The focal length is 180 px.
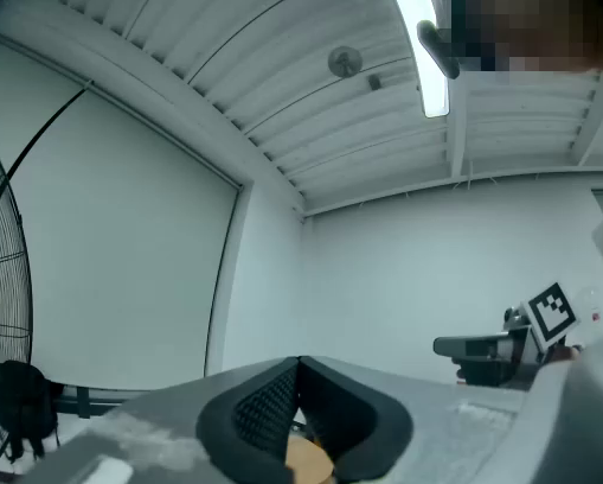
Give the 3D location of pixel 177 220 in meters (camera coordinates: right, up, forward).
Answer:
(-0.962, 0.191, 1.218)

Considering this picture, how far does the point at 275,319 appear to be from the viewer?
164.5cm

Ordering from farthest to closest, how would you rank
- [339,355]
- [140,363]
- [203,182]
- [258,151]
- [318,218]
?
[318,218] → [258,151] → [339,355] → [203,182] → [140,363]

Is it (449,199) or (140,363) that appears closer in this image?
(140,363)

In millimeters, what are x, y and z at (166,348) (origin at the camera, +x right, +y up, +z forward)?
(-935, -718, 914)

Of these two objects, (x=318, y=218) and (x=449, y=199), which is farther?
(x=318, y=218)

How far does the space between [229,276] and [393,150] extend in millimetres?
2014

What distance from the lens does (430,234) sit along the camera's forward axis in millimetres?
1711

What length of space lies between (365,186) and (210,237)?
1811 millimetres

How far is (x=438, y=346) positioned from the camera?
0.626ft

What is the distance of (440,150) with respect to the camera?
155.6cm

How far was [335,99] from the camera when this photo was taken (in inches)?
51.40

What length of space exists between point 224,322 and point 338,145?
1.937 m

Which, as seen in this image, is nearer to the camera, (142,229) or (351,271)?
(142,229)

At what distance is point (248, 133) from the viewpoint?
1623mm

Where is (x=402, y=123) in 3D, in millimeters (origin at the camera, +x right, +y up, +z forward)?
(930, 1105, 1417)

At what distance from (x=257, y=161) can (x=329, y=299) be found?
5.543ft

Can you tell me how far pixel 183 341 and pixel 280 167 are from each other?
198.5 centimetres

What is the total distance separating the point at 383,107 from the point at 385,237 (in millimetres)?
1299

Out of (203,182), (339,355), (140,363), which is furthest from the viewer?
(339,355)

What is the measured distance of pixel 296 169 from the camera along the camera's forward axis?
204.2 centimetres

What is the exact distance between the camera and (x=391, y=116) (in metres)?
1.366

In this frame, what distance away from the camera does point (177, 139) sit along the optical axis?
127.2 centimetres
